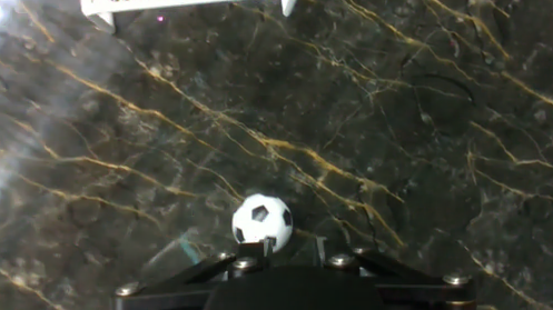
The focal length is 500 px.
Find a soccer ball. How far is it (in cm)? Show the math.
Location: (263, 215)
Endpoints: (233, 214), (292, 229)
Size in the image = sqrt((292 - 233)**2 + (229 - 214)**2) = 61 px
Real size ~ 3.6 cm
Depth = focal length * real size / size in the image = 500 * 3.6 / 61 = 29.5 cm
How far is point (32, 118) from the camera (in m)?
0.305
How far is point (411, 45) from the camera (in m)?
0.338
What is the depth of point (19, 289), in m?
0.300
